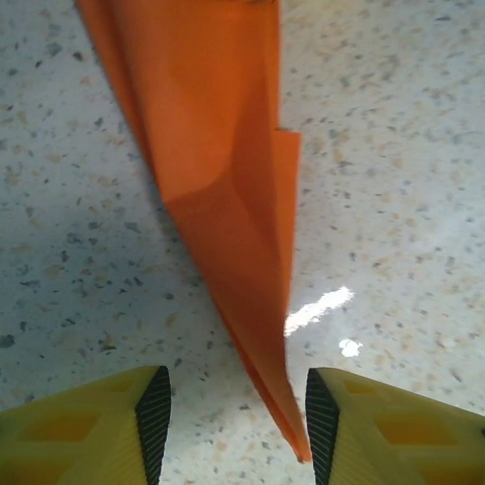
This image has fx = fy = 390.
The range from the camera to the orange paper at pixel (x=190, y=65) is 10.4 cm.
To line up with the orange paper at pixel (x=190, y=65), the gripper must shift left.
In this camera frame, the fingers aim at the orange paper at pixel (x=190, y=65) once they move up.
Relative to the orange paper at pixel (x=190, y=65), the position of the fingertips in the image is lower.
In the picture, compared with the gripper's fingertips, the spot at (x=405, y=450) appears lower.
